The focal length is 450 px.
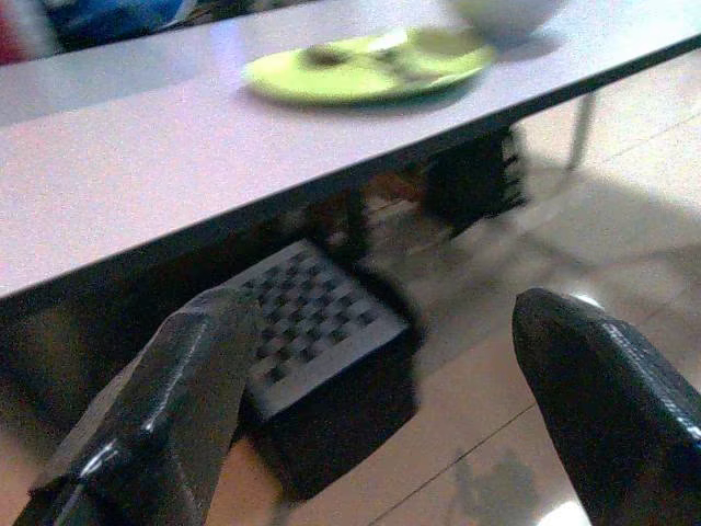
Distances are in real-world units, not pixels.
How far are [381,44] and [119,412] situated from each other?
1.519 feet

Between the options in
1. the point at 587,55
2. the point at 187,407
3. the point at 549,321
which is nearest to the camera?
the point at 187,407

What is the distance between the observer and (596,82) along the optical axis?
1.313 feet

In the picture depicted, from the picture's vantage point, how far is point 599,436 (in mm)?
70

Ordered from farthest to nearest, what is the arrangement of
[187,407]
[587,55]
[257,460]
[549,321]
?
[257,460] → [587,55] → [549,321] → [187,407]

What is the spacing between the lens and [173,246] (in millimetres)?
260

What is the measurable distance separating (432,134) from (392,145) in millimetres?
32

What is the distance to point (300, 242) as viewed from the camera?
986 millimetres

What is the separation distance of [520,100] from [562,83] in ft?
0.179

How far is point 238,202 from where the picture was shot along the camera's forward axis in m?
0.273

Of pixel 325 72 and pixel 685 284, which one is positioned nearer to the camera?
pixel 325 72

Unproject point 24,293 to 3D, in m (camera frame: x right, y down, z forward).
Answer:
(-0.175, 0.016, 0.232)

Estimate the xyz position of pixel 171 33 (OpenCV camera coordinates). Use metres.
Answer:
(-0.313, -0.392, 0.747)

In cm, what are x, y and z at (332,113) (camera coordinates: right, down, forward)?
(-1.8, -12.4, 36.7)

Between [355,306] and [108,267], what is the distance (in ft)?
1.970

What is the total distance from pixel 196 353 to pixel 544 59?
46.1 cm

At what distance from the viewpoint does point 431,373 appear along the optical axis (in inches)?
37.72

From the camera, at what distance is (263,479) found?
33.28 inches

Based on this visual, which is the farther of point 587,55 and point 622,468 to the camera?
point 587,55

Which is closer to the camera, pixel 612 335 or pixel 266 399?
pixel 612 335

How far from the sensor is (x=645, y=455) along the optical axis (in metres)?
0.061

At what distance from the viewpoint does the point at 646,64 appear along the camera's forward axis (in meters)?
0.430

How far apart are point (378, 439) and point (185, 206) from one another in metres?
0.709
